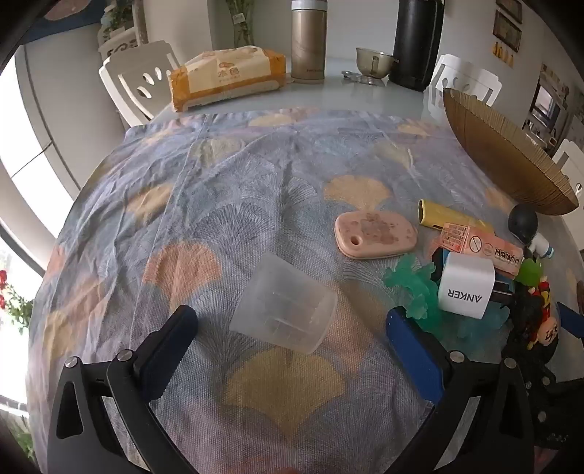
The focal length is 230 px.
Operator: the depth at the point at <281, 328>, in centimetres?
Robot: 10.9 cm
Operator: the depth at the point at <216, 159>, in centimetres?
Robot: 19.2 cm
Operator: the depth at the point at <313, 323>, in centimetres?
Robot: 11.1 cm
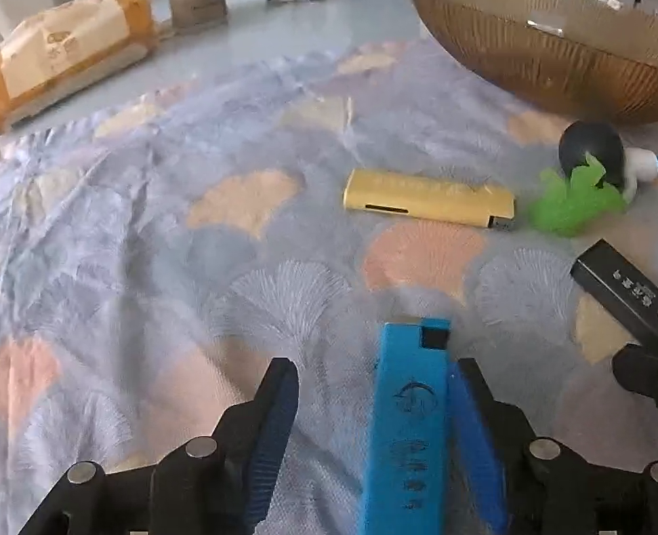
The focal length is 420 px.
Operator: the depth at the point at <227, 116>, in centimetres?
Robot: 25.9 cm
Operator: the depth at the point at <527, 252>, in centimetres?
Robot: 17.1 cm
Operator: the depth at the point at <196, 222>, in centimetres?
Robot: 19.5 cm
